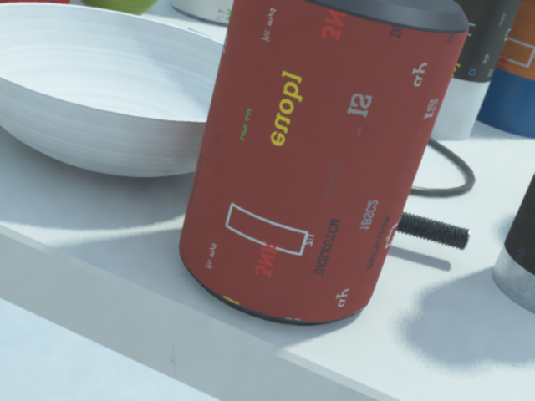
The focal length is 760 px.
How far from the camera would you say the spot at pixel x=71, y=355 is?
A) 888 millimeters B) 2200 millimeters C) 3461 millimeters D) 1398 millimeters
D
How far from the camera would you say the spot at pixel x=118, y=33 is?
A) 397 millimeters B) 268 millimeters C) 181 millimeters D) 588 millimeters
A
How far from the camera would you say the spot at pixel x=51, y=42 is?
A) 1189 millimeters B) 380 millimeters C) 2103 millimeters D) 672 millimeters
B
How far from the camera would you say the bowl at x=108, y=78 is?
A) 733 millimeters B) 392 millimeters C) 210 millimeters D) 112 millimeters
B
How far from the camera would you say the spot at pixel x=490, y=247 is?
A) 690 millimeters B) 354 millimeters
B
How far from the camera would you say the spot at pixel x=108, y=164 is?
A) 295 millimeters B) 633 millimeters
A
